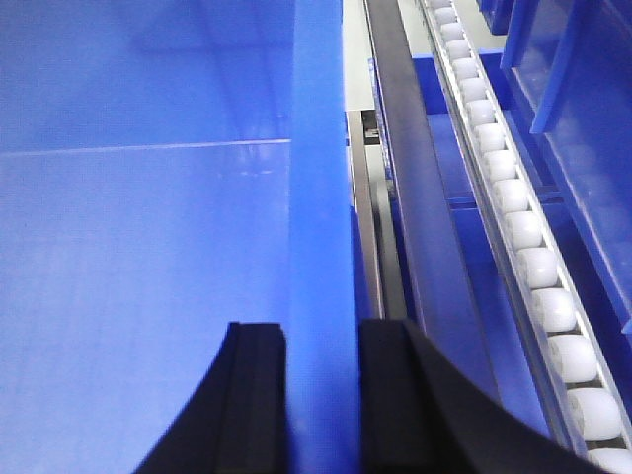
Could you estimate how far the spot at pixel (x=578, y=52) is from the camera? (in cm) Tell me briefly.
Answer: Depth: 36.6 centimetres.
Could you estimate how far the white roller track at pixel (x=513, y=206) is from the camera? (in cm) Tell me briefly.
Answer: Depth: 41.4 centimetres.
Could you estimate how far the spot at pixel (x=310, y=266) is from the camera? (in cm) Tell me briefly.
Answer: Depth: 11.2 centimetres.
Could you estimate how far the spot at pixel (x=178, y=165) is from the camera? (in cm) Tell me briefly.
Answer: Depth: 32.4 centimetres.
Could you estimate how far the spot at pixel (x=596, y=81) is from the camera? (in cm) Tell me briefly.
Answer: Depth: 34.6 centimetres.
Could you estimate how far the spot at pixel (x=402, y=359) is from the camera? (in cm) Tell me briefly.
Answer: Depth: 9.6 centimetres.
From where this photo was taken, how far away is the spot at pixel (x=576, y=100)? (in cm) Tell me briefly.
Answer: Somewhere near 38.0 centimetres.
